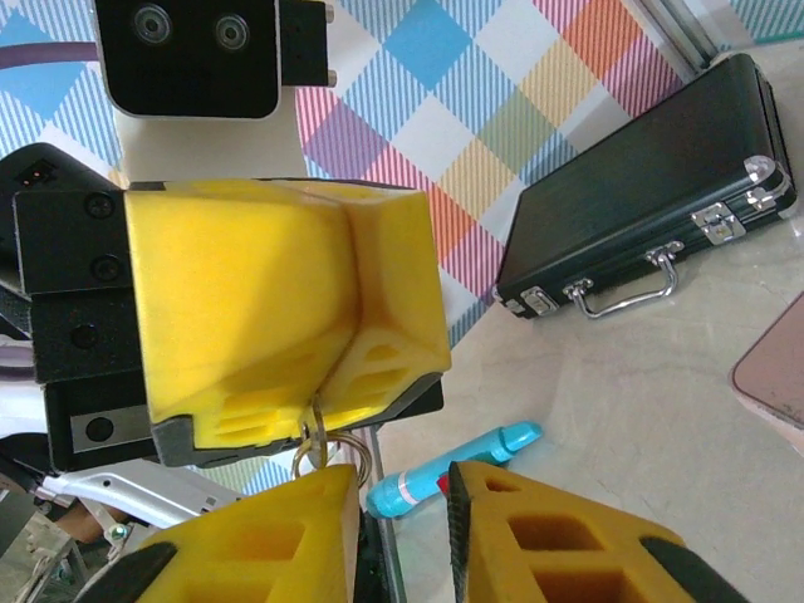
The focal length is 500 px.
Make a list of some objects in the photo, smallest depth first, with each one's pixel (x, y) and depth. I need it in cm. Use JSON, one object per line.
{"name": "pink smartphone", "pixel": [768, 380], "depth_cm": 25.6}
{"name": "black briefcase", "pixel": [706, 167], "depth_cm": 42.3}
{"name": "turquoise marker", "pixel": [396, 495], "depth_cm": 55.2}

